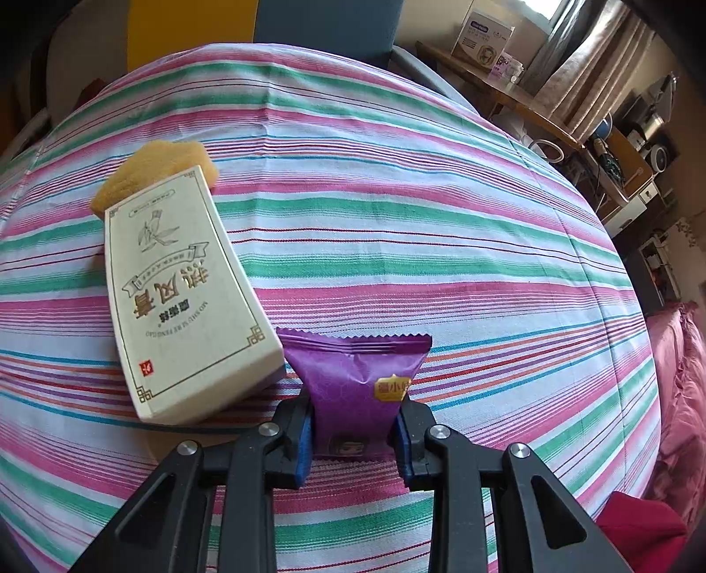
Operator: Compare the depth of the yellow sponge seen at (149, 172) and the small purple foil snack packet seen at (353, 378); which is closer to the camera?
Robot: The small purple foil snack packet
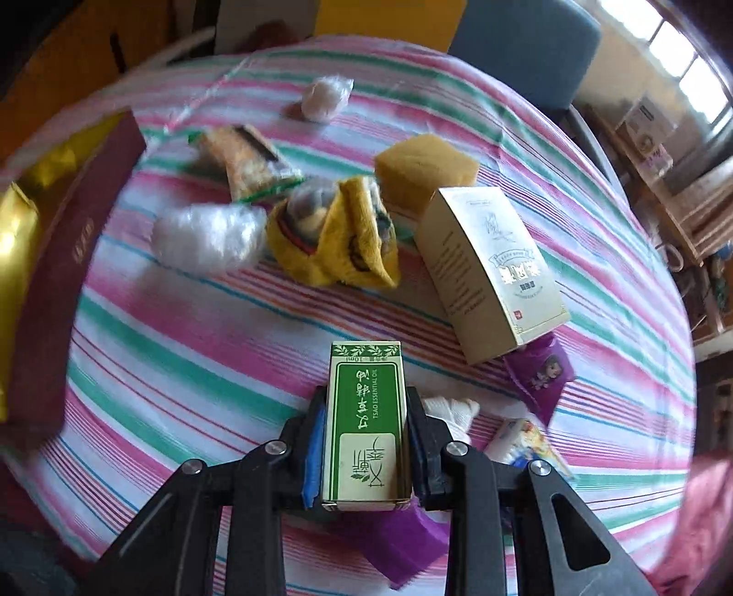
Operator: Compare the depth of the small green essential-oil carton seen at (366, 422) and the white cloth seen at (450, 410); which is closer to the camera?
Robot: The small green essential-oil carton
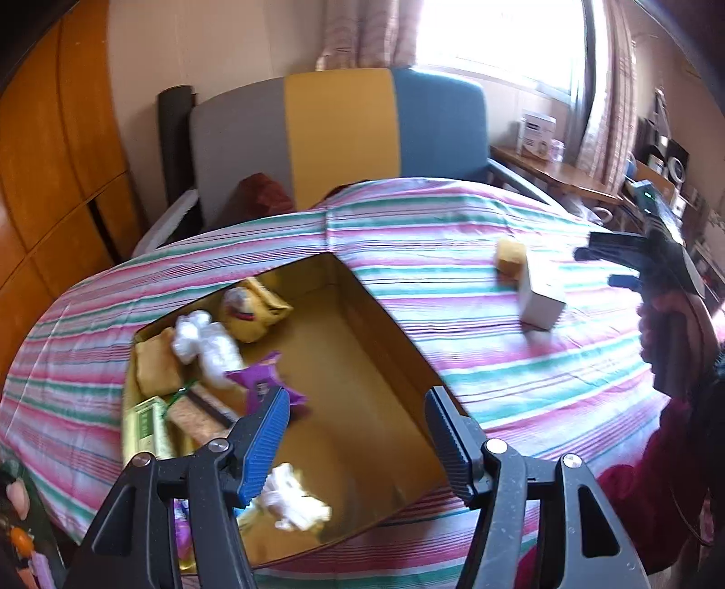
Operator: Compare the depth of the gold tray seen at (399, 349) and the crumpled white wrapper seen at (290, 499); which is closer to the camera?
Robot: The crumpled white wrapper
